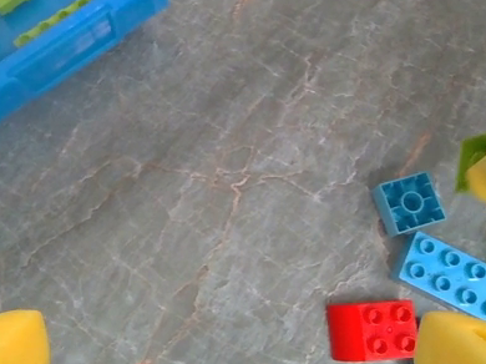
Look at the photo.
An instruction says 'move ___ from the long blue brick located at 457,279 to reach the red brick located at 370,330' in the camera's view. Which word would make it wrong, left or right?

Right

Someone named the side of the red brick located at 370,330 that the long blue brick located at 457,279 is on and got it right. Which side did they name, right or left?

Right

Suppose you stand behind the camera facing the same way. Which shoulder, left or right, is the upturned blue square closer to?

Right

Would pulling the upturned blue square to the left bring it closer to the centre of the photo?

Yes

